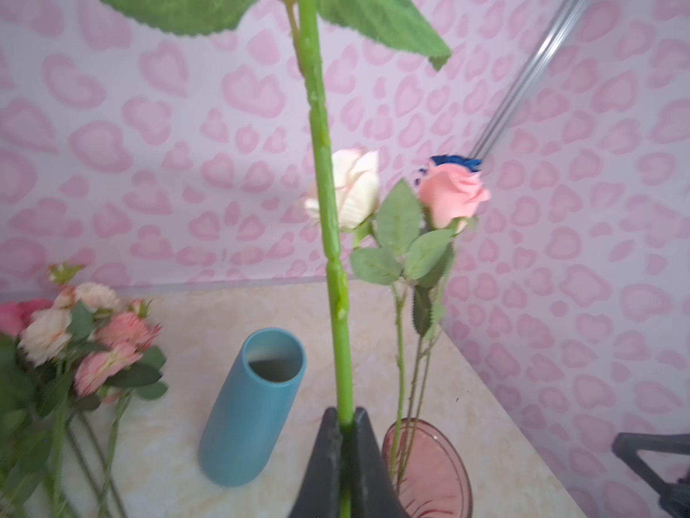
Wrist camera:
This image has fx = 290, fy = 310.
Q1. Order the surface at [580, 184] and the surface at [1, 480] by distance to the camera: which is closest?
A1. The surface at [1, 480].

Q2. Order the surface at [133, 369] and the surface at [464, 57] by distance to the camera: which is closest?
A2. The surface at [133, 369].

Q3. Order the surface at [256, 223] and the surface at [409, 429] by distance to the camera: which is closest?
A3. The surface at [409, 429].

Q4. Tell me the distance between the camera and the surface at [242, 241].
A4. About 62.4 centimeters.

